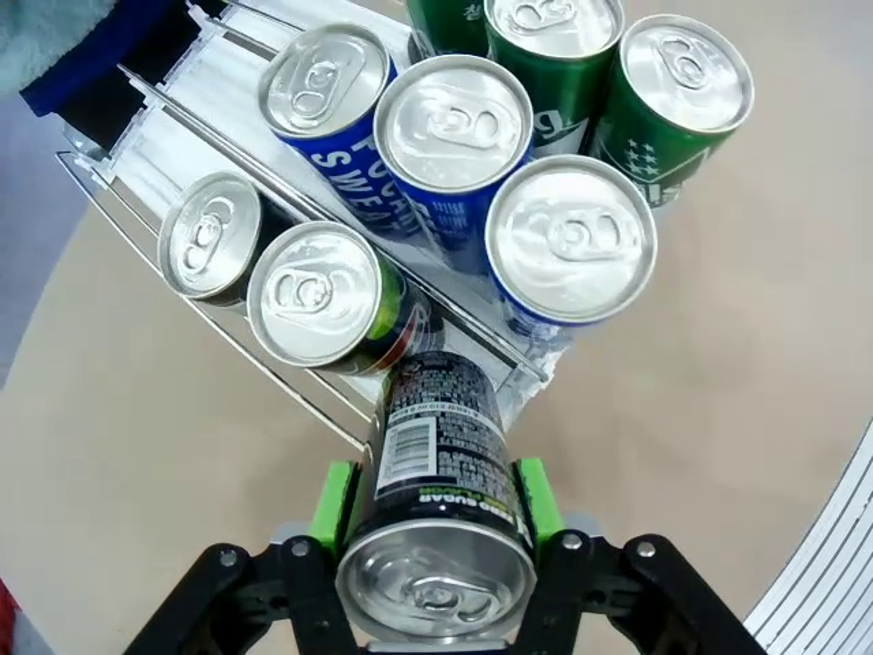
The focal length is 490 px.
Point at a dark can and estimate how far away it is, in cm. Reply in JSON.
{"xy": [332, 306], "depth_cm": 15.4}
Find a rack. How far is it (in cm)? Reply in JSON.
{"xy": [195, 123], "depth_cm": 32.0}
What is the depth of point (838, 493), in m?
0.24
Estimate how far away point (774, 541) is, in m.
0.25
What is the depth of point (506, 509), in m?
0.11
